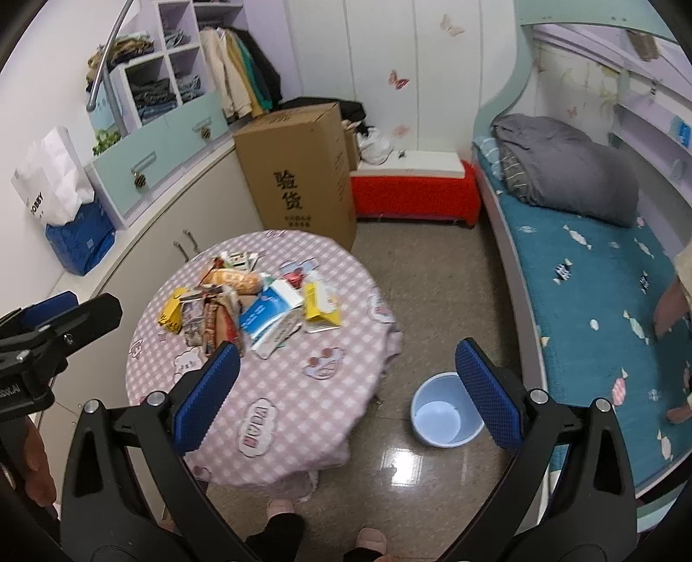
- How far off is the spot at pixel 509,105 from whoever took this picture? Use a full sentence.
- From the lens, the spot at pixel 509,105 is about 1.224 m away.
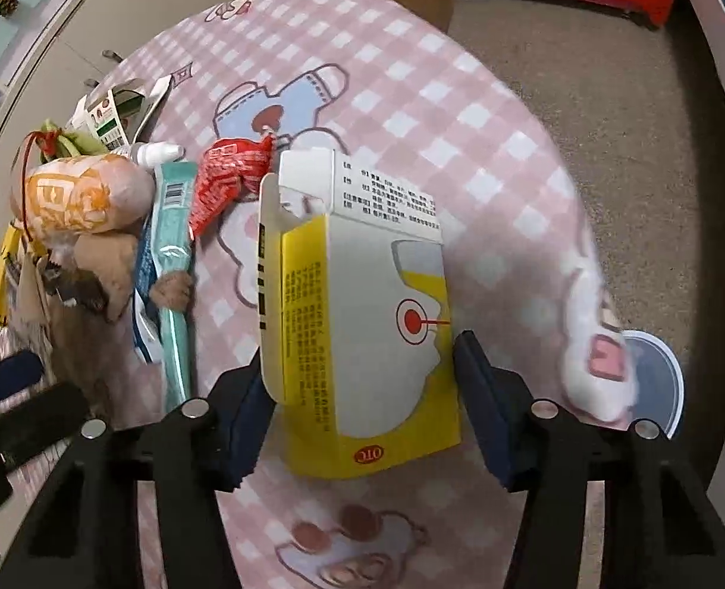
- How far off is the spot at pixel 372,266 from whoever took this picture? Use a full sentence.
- From the lens, the spot at pixel 372,266 is about 0.104 m away.
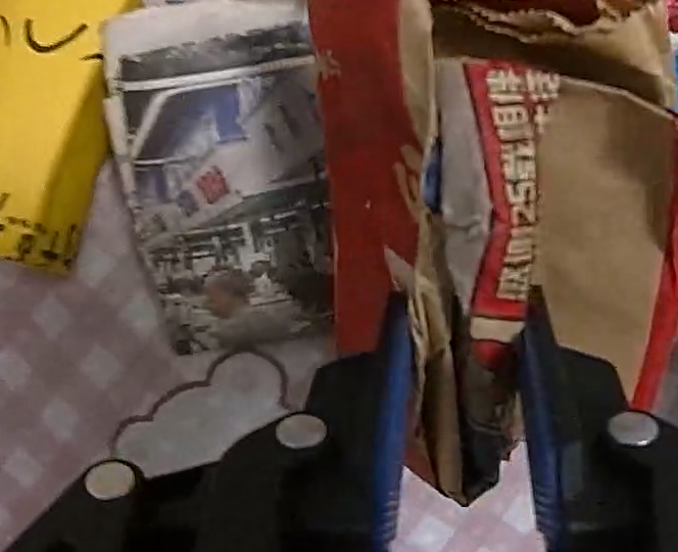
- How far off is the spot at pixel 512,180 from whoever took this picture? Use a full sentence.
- From the lens, the spot at pixel 512,180 is about 0.101 m away.
